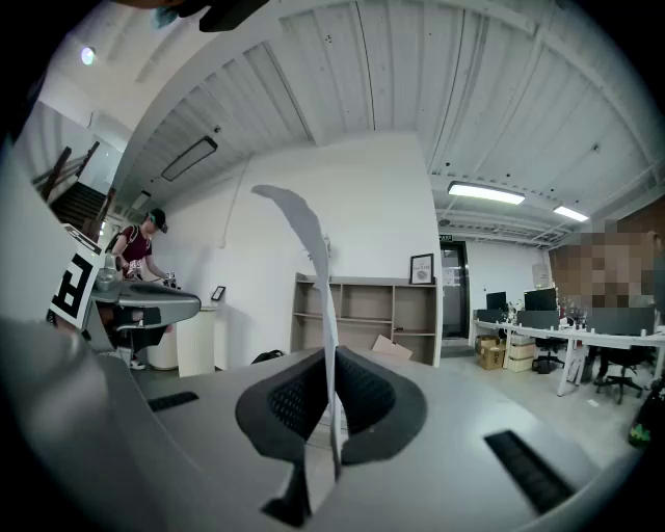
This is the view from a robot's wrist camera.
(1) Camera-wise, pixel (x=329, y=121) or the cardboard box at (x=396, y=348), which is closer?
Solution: The nearer one is the cardboard box at (x=396, y=348).
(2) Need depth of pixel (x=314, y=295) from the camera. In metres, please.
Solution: 1.18m from the camera.
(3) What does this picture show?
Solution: A fisheye view of a white-walled office or workshop, with a grey surface and a thin upright pale strip up close, an empty shelf unit behind, a person in a dark red shirt and cap on the left, and desks with monitors on the right.
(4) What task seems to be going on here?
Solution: It isn't clear what the gripper is doing, but a person on the left seems to be working with some equipment.
